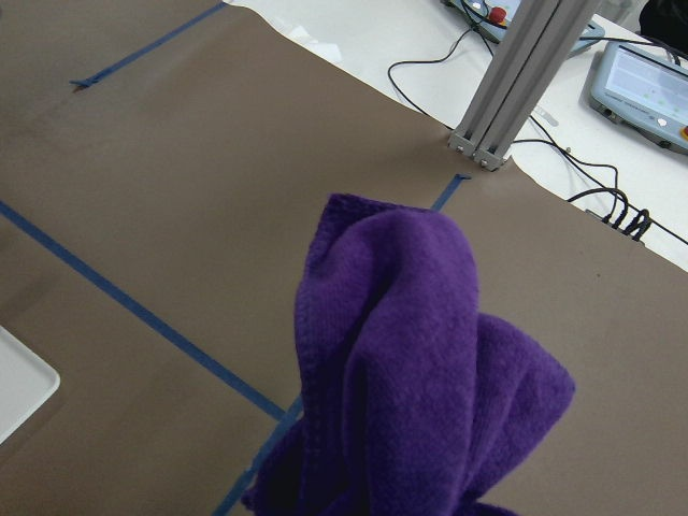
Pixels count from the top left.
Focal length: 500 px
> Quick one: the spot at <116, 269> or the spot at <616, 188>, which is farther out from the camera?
The spot at <616, 188>.
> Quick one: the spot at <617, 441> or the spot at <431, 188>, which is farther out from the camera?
The spot at <431, 188>.
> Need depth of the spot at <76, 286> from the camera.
43.0 centimetres.
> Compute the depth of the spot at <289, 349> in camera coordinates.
43.5 centimetres.
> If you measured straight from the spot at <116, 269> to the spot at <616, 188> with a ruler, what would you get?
66.6 centimetres.
